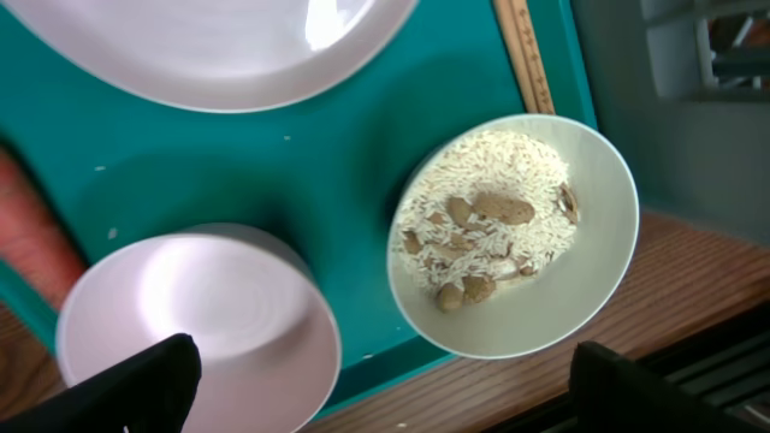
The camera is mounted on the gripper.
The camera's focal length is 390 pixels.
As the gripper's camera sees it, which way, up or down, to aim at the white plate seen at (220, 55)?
up
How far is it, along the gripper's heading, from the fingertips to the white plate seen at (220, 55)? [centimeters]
11.6
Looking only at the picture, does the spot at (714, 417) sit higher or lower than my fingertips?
lower
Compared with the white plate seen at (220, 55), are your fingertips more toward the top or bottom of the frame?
bottom
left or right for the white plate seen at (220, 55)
left
